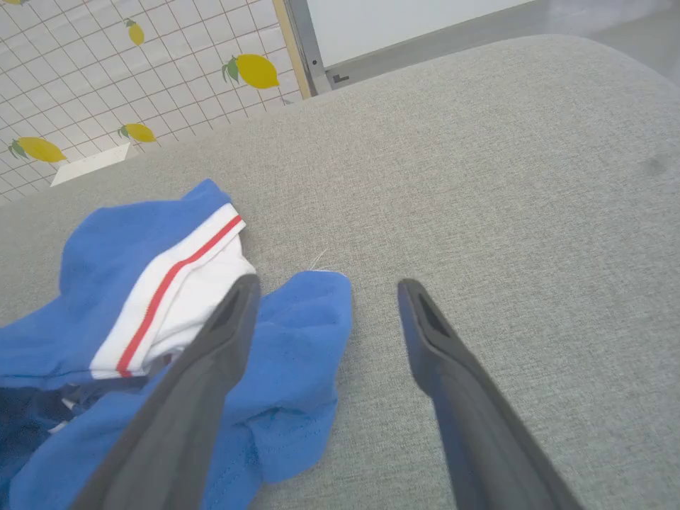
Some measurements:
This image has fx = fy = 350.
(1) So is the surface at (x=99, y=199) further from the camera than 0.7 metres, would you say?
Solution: No.
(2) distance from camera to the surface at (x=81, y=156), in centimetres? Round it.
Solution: 85 centimetres.
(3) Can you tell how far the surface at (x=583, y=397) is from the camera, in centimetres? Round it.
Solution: 16 centimetres.
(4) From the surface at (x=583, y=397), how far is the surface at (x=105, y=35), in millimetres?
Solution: 927 millimetres.
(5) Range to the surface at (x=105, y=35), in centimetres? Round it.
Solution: 66 centimetres.
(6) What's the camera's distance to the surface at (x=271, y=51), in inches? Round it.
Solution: 30 inches.
